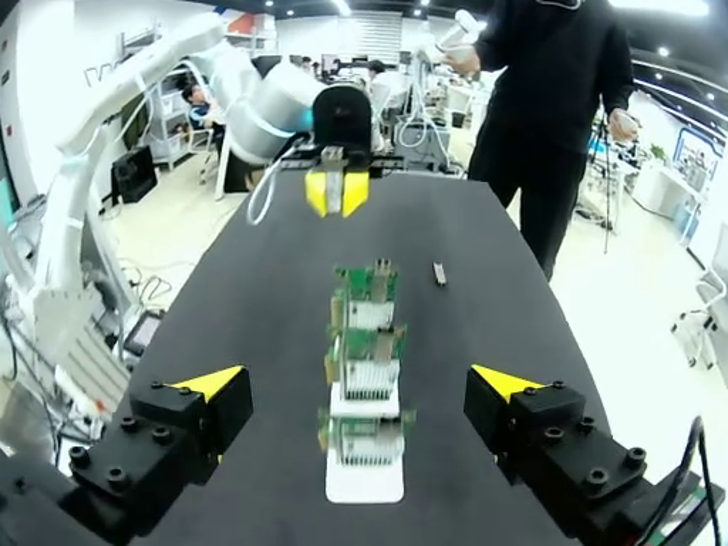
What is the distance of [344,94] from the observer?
0.278 metres

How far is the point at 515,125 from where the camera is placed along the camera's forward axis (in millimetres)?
794

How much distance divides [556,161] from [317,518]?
1046 millimetres

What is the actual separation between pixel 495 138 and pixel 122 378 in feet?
4.466

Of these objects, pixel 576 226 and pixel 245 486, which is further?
pixel 576 226

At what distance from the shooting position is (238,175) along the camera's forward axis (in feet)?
7.948

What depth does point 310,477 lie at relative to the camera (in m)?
0.263

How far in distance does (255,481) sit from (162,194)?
3.249 metres

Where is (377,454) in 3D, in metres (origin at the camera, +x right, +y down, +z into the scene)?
(0.011, 0.160, 0.230)

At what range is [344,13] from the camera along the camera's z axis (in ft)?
13.959

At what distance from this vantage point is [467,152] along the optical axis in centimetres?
346.6

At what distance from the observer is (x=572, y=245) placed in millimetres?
2018

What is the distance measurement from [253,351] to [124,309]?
151.9cm

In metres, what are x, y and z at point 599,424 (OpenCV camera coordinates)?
(0.315, 0.207, 0.273)

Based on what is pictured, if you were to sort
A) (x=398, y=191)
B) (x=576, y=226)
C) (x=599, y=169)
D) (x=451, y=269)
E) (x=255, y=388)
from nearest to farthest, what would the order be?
(x=255, y=388) → (x=451, y=269) → (x=398, y=191) → (x=576, y=226) → (x=599, y=169)

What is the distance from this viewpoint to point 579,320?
1.422 metres

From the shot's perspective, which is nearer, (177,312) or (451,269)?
(177,312)

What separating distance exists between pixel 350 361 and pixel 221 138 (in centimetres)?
272.3

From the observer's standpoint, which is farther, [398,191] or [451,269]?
[398,191]

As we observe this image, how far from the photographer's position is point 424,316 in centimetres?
44.1

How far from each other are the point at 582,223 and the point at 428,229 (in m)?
2.616

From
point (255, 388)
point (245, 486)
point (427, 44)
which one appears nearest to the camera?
point (245, 486)

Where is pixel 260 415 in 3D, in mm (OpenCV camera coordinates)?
(-123, 171, 315)
